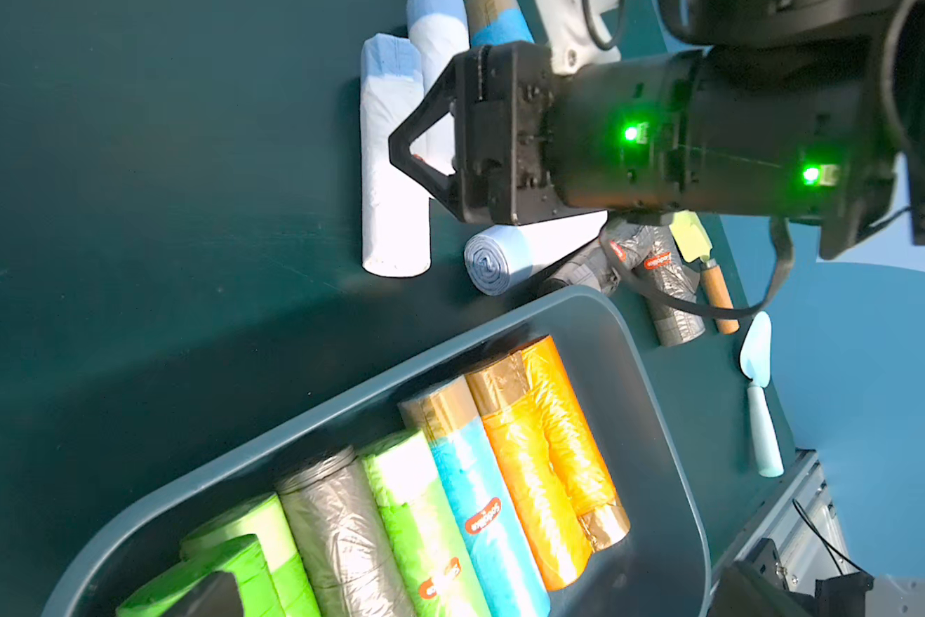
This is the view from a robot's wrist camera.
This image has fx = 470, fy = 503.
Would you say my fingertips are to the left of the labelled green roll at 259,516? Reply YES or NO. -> NO
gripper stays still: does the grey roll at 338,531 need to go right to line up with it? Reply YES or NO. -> YES
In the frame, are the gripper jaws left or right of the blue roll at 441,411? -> right
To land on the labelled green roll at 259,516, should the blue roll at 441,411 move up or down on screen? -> down
